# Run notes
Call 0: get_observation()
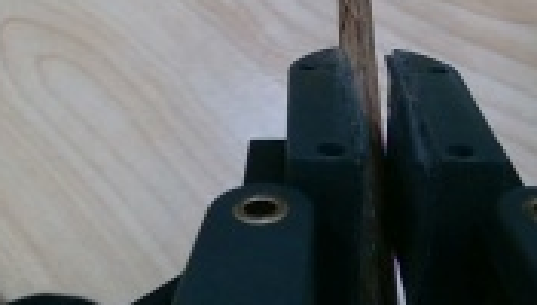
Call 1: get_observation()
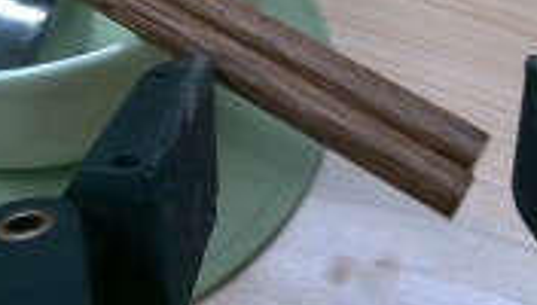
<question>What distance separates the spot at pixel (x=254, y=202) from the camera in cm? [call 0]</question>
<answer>7.6 cm</answer>
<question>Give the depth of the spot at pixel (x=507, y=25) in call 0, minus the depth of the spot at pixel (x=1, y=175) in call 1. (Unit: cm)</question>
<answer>3.7 cm</answer>
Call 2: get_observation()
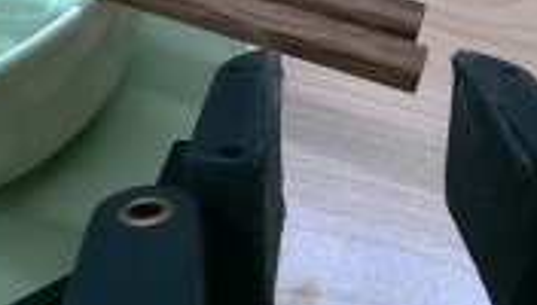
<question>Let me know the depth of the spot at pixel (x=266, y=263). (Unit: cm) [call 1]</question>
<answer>16.6 cm</answer>
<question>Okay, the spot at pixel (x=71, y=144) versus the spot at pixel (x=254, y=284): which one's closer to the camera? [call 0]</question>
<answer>The spot at pixel (x=254, y=284)</answer>
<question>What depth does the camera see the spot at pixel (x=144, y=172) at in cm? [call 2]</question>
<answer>16.8 cm</answer>
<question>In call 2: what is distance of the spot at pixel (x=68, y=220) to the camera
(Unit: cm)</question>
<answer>16.1 cm</answer>
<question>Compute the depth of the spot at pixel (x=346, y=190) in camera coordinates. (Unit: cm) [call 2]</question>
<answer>17.3 cm</answer>
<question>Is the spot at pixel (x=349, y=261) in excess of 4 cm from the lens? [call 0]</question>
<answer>Yes</answer>
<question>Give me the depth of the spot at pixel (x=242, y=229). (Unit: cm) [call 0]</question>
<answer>7.1 cm</answer>
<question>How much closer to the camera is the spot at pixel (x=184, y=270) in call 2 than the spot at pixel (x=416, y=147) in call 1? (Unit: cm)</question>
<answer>2.4 cm</answer>
